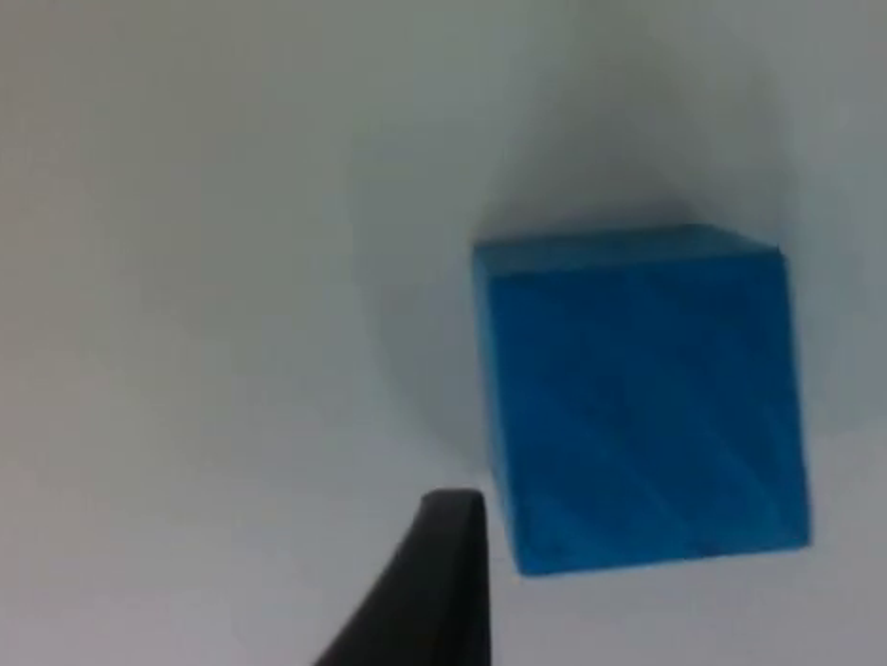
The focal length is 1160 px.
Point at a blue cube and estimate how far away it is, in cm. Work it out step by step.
Location: (639, 393)
Edges: (492, 410), (797, 381)
Size in pixels = √((797 - 492)² + (410 - 381)²) = 306 px
Actual size ≈ 4.9 cm
Depth = focal length · actual size / size in pixels = 1160 · 4.9 / 306 = 18.6 cm
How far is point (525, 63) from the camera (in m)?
0.235
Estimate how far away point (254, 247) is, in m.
0.233
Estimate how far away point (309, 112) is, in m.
0.233
